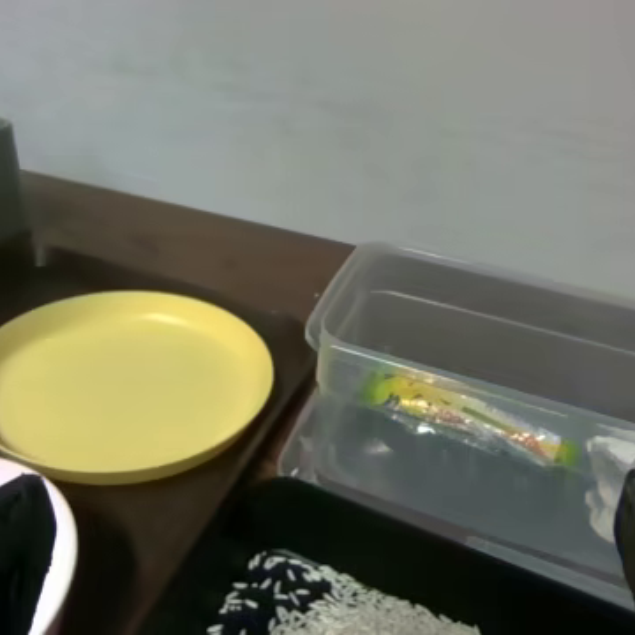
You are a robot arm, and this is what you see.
To be level with the yellow plate seen at (119, 381), the gripper must still advance 25.0 centimeters.
Measured sideways from the fingers, the position of the yellow plate seen at (119, 381) is 13.5 centimeters to the left.
